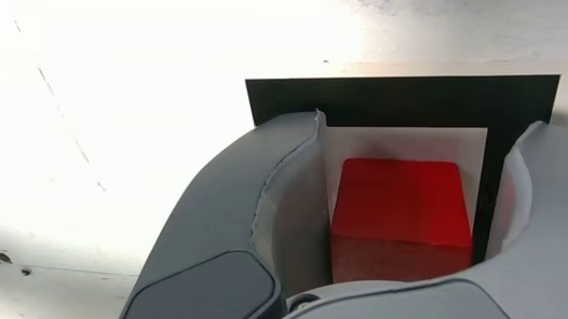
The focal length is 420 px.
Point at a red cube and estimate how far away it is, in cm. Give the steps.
Position in the image: (400, 229)
Edge pixels: (333, 220), (468, 220)
Size in pixels = 468 − 333 = 135 px
Real size ≈ 3.9 cm
Distance = focal length × real size / size in pixels = 420 × 3.9 / 135 = 12.1 cm
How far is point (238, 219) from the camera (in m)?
0.082
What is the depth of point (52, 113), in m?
0.165
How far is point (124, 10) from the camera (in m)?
0.135
